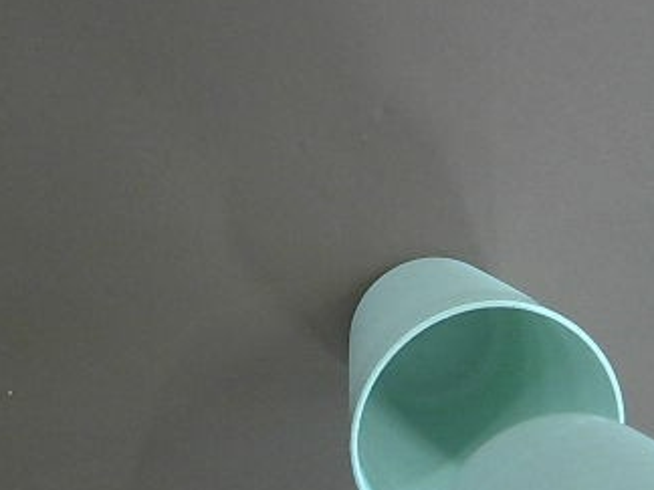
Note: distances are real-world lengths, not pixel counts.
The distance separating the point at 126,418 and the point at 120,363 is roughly 20 millimeters.
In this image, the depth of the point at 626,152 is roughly 322 millimeters.
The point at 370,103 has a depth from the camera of 310 millimeters.
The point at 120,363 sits 325 millimeters from the camera.
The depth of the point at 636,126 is 320 millimeters.
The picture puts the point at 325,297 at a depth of 326 millimeters.
